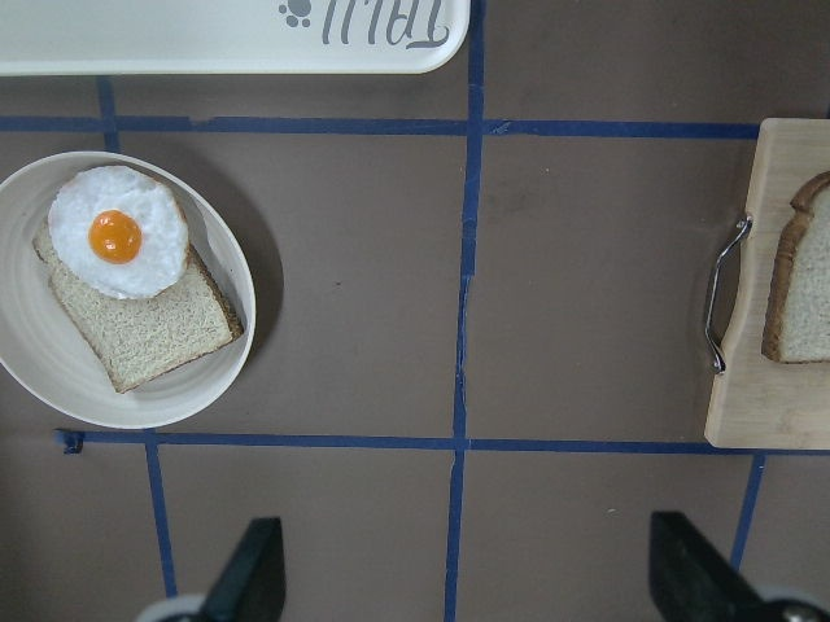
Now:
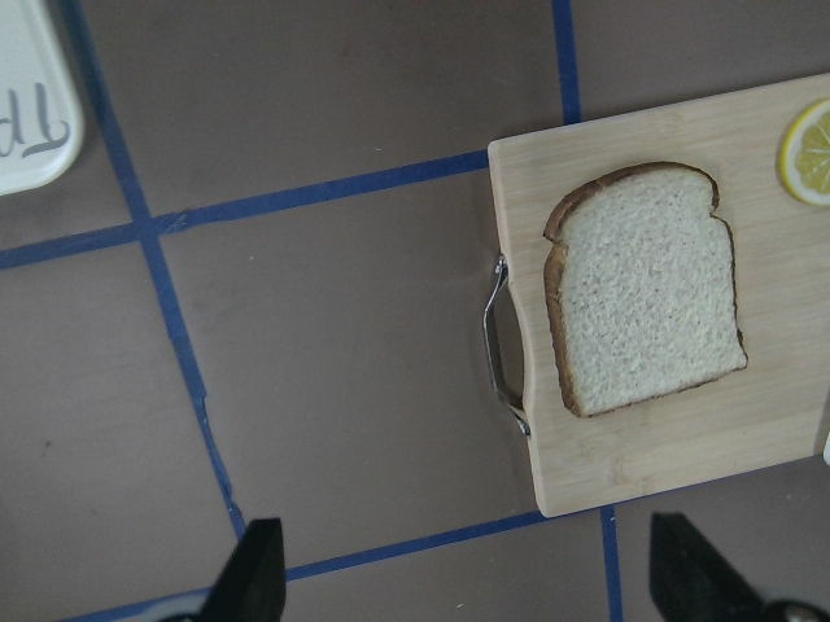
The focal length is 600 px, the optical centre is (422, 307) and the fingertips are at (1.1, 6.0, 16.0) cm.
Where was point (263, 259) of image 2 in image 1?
[555, 173]
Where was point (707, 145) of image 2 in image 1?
out of view
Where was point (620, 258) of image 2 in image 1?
out of view
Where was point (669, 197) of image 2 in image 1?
out of view
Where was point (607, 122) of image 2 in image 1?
out of view
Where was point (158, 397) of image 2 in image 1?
[436, 266]
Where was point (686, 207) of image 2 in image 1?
out of view
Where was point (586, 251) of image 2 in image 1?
[825, 222]
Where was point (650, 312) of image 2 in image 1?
out of view
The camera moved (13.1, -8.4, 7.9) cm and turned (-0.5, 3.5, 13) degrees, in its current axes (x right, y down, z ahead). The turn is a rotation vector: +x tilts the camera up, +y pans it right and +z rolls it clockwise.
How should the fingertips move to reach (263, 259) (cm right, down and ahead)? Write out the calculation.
In image 1: (555, 173)
Lens distortion: small
With the camera's turn undone = (555, 173) rotated by (0.5, -3.5, -13) degrees = (484, 147)
Shift in x = 484 − 263 = 221 px
Pixels from centre = 484 − 422 = 62 px
Depth = (focal length × move right − pixels from centre × move ahead) / shift = (600 × 13.1 − 62 × 7.9) / 221 = (7860 − 489.8) / 221 = 7370.2 / 221 = 33.3 cm
Right of the camera = (x − centre x) × depth / focal length = (263 − 422) × 33.3 / 600 = -8.8 cm
Down from the camera = (y − centre y) × depth / focal length = (259 − 307) × 33.3 / 600 = -2.7 cm
From the fingertips = (right, down, depth) − fingertips = (-8.8, -2.7, 33.3) − (1.1, 6.0, 16.0) = (-9.9, -8.7, 17.3) cm
Would closing now pinch that exact spot? no
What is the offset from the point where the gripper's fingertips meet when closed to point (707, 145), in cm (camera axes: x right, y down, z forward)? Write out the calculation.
In image 1: out of view, so can't triangulate
Estimated depth ≈ 32.6 cm
Right of the camera = (x − centre x) × depth / focal length = (707 − 422) × 32.6 / 600 = 15.5 cm
Down from the camera = (y − centre y) × depth / focal length = (145 − 307) × 32.6 / 600 = -8.8 cm
From the fingertips = (right, down, depth) − fingertips = (15.5, -8.8, 32.6) − (1.1, 6.0, 16.0) = (14.4, -14.8, 16.6) cm
Would closing now pinch that exact spot? no
